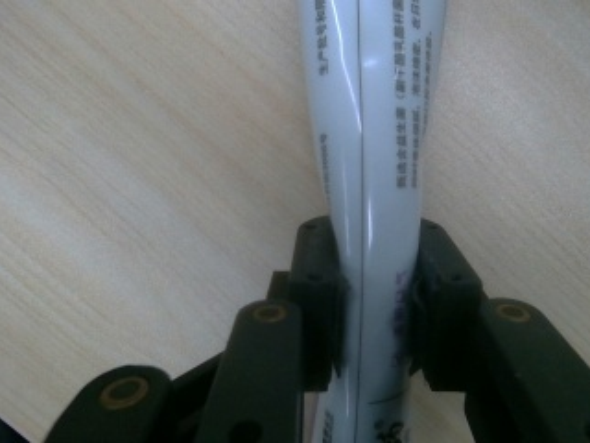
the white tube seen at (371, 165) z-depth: 3 in
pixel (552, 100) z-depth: 4 in
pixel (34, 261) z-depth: 5 in
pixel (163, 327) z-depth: 5 in
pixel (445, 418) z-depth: 4 in
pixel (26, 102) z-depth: 5 in
